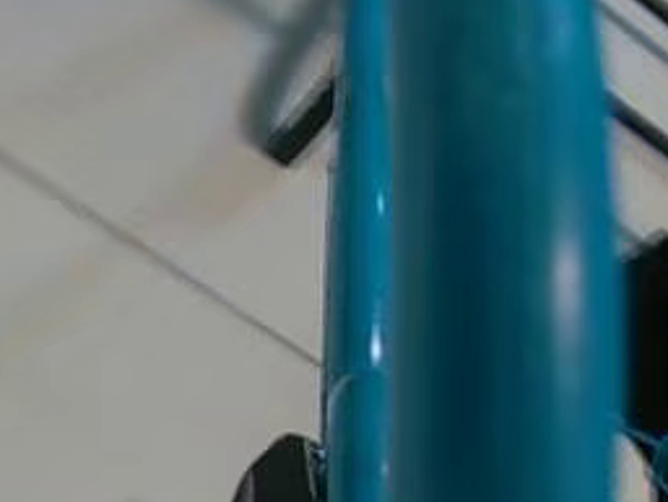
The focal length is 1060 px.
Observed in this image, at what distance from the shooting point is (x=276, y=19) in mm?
919

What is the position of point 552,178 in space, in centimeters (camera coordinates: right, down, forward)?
(0.8, -0.3, 4.2)

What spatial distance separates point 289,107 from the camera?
89.7 centimetres

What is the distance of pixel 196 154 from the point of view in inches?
33.27

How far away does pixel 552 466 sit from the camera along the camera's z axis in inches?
1.61

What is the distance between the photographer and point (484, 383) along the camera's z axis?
4.1cm

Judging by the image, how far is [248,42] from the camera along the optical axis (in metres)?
0.898

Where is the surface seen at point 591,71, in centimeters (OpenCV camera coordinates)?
(1.0, -0.7, 4.4)

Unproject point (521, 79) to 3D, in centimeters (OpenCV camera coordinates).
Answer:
(0.7, -0.7, 4.2)

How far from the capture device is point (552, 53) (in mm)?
43

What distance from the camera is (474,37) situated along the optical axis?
4.3cm

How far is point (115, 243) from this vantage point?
79.5 cm

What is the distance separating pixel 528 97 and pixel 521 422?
0.041 ft
